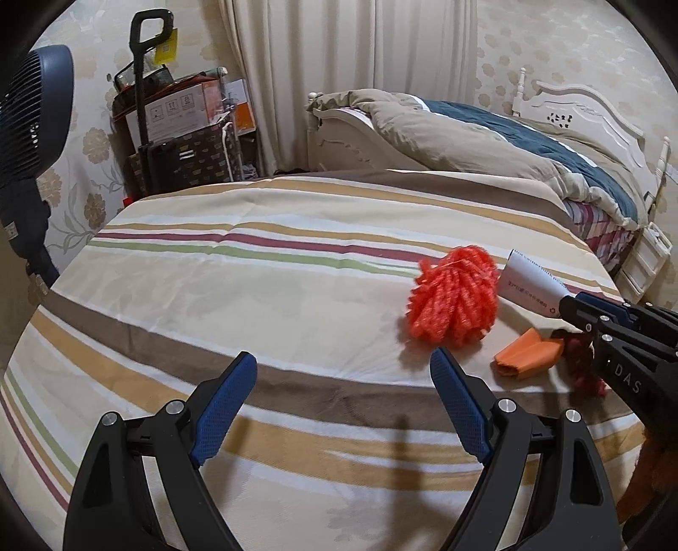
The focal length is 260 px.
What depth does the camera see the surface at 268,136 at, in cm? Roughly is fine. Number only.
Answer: 154
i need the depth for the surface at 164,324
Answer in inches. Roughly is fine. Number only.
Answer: 7
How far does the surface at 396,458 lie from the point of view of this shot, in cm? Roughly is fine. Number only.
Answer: 11
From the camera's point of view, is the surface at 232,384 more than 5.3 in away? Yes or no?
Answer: No.
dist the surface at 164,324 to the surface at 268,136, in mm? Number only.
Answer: 1769
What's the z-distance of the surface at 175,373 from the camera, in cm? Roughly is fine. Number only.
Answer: 14
